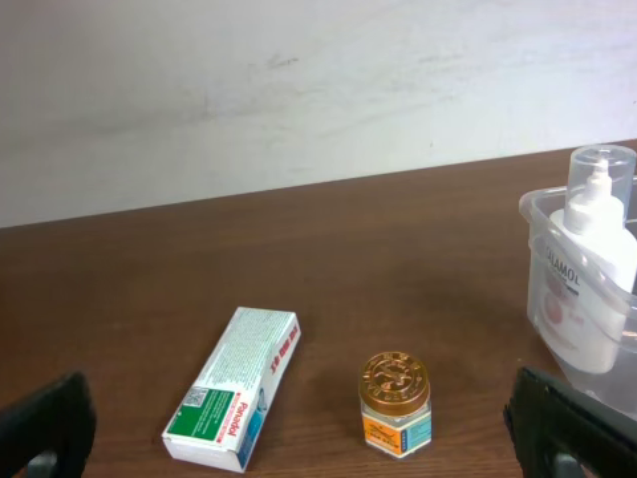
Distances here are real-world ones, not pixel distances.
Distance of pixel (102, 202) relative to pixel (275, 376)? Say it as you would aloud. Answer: forty-seven centimetres
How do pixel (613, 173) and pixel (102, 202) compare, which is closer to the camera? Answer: pixel (613, 173)
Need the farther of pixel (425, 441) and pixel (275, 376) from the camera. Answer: pixel (275, 376)
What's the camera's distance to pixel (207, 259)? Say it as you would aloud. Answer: forty-eight centimetres
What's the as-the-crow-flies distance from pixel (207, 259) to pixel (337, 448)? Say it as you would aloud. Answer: twenty-eight centimetres
